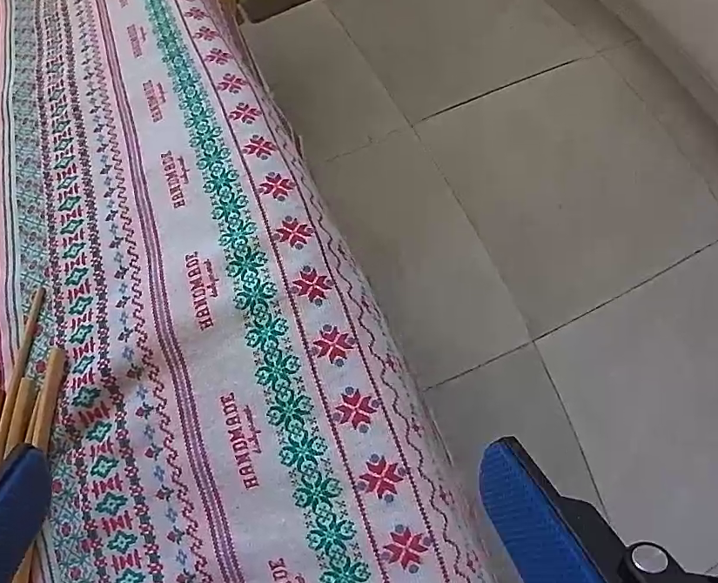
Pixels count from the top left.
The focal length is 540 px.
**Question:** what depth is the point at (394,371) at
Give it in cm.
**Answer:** 21.9

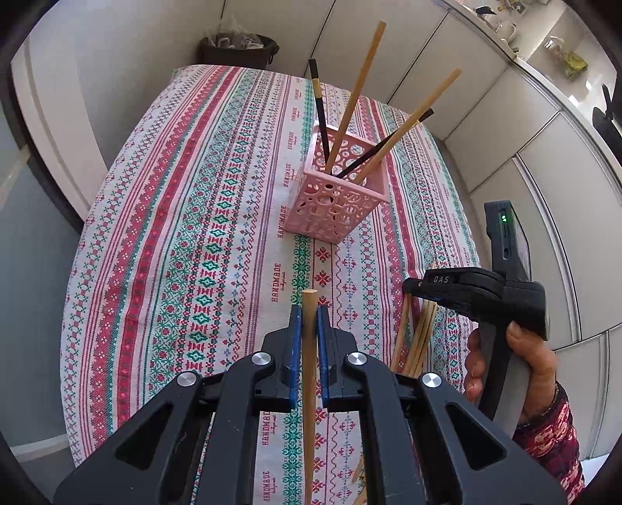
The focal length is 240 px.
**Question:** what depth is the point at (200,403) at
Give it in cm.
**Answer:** 6.1

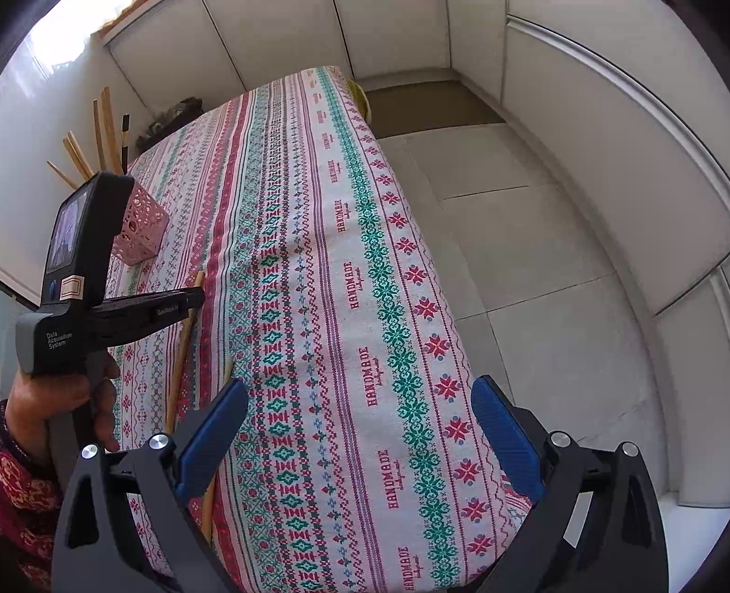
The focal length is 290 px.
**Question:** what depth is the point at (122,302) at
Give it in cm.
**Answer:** 12.4

